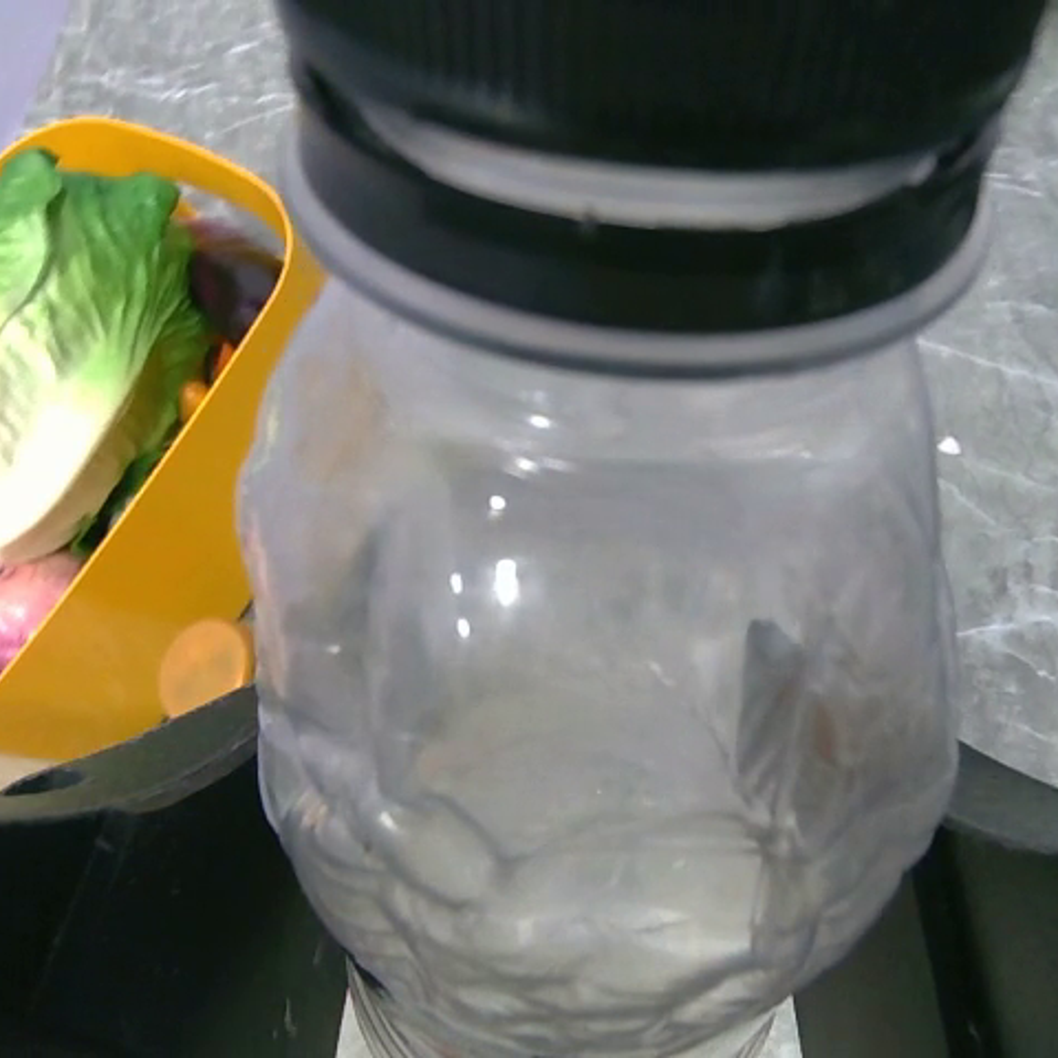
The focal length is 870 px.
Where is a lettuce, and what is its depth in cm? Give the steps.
Pixel: (58, 325)
Edge pixels: (61, 170), (61, 547)
Apparent size = 547 - 170 = 377 px
True size ≈ 15.3 cm
Depth = focal length · true size / apparent size = 870 · 15.3 / 377 = 35.3 cm
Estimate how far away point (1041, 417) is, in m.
0.389
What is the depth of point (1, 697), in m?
0.324
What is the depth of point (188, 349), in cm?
39.3
